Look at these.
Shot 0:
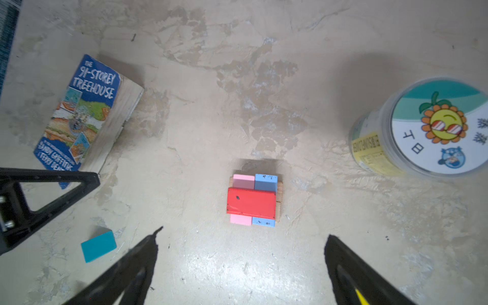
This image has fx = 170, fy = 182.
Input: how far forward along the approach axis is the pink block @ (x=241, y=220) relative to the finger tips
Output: 10.1 centimetres
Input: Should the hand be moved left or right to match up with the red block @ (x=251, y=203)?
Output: right
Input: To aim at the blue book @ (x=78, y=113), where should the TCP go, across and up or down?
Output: 27.7 centimetres to the left; 0.8 centimetres up
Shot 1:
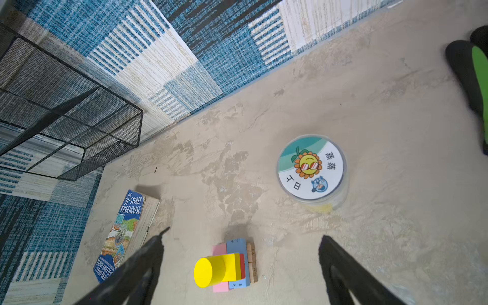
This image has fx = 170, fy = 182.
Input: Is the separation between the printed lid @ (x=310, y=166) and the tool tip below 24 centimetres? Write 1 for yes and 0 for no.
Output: 1
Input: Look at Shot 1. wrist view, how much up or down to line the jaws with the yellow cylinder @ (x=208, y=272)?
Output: 13.7 centimetres down
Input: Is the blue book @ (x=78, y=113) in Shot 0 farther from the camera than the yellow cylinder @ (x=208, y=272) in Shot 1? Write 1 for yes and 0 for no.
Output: 1
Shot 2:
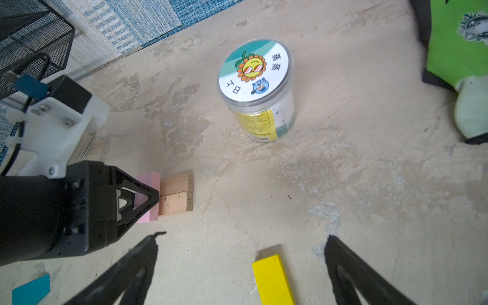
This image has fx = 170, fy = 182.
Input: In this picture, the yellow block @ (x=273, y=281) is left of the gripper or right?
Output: right
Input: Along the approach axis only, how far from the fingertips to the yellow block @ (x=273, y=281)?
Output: 3.5 centimetres
